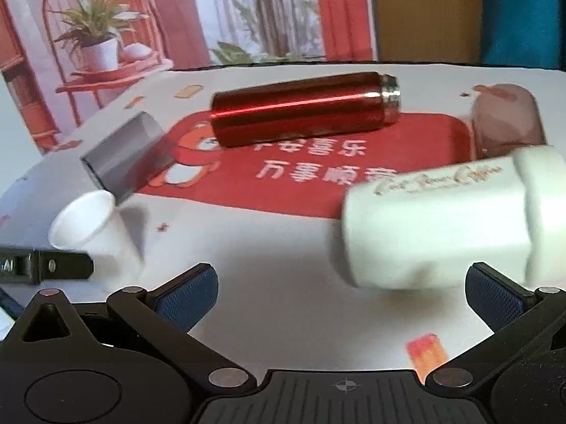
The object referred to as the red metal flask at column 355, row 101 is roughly 0.20 metres long.
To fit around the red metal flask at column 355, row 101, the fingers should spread 0.06 metres.
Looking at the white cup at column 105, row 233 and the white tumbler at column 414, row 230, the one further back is the white cup.
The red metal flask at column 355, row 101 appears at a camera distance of 0.38 metres.
